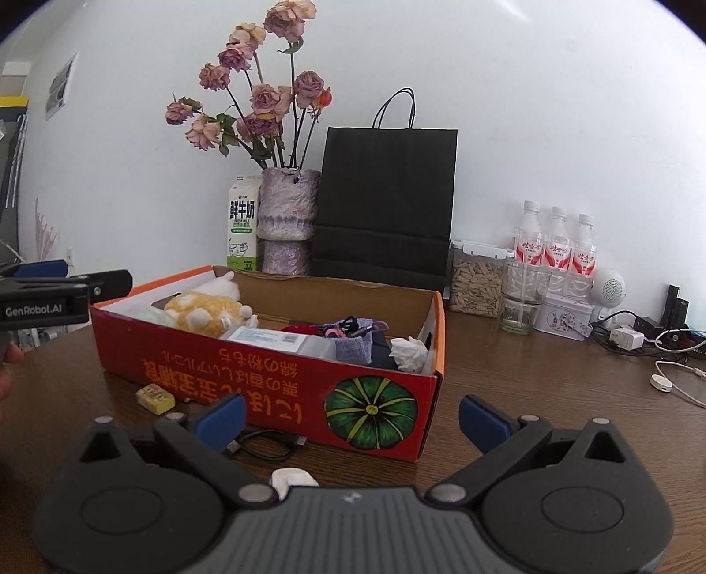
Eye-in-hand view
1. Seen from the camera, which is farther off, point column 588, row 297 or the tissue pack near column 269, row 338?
point column 588, row 297
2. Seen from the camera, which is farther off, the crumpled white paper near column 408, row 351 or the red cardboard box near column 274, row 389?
crumpled white paper
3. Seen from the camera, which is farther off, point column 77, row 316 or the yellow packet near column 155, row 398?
yellow packet near column 155, row 398
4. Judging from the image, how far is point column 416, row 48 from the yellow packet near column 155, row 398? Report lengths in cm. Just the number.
78
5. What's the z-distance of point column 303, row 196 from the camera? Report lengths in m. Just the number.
0.60
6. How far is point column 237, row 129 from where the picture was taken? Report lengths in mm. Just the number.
600
